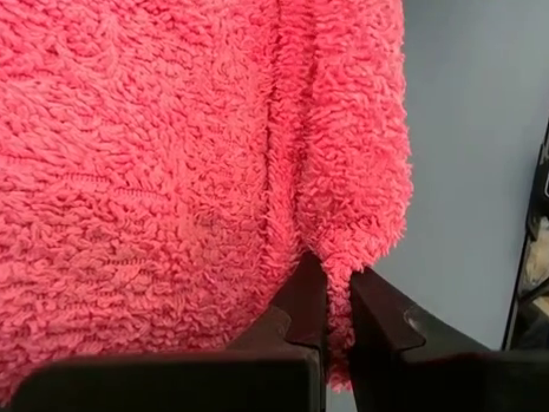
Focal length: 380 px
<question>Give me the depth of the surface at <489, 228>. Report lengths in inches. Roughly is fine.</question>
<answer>9 inches</answer>
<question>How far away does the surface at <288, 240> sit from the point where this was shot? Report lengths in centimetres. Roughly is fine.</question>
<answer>11 centimetres</answer>
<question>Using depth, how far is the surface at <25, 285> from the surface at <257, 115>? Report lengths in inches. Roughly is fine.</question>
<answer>3 inches</answer>
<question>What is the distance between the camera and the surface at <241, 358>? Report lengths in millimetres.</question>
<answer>36 millimetres</answer>
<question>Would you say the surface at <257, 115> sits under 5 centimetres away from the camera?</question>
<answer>no</answer>
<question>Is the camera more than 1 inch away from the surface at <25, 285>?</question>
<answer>yes</answer>
